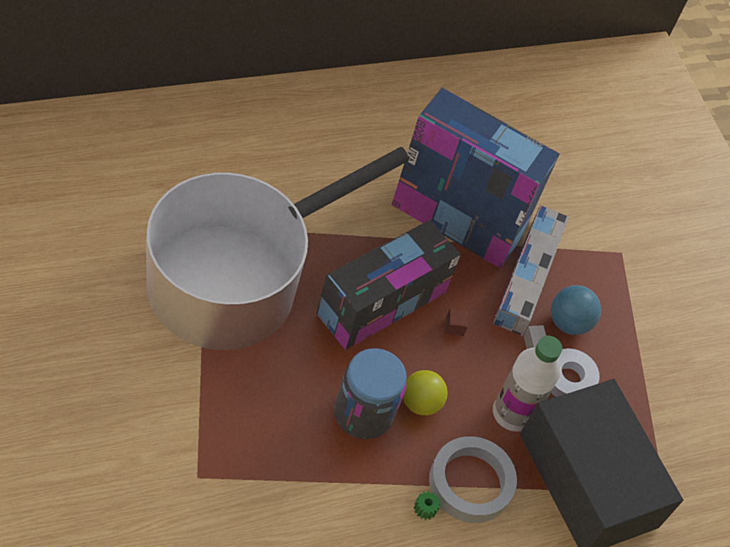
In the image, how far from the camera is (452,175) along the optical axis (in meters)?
1.74

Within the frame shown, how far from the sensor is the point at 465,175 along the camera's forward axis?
1.73 metres

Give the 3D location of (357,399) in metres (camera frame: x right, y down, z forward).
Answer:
(-0.009, 0.151, 1.571)

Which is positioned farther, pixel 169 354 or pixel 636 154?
pixel 636 154

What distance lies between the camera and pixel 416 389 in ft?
5.37

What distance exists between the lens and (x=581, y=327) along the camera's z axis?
1.74 meters

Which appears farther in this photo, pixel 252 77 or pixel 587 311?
pixel 252 77

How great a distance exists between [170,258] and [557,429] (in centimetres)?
55.3

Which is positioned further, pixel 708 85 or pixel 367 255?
pixel 708 85

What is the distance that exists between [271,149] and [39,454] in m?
0.56

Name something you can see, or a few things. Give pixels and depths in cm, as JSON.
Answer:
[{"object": "gear", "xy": [427, 505], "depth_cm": 160.6}, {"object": "ball", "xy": [425, 392], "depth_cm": 163.3}]

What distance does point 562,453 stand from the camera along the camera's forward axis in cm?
158.4

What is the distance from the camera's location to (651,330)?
5.936 feet

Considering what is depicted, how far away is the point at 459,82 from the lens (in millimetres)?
2007

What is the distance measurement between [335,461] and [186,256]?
13.65 inches

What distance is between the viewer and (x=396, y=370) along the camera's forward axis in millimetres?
1582

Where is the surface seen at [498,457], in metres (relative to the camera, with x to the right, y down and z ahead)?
(0.166, 0.228, 1.632)

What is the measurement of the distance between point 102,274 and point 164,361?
5.97 inches
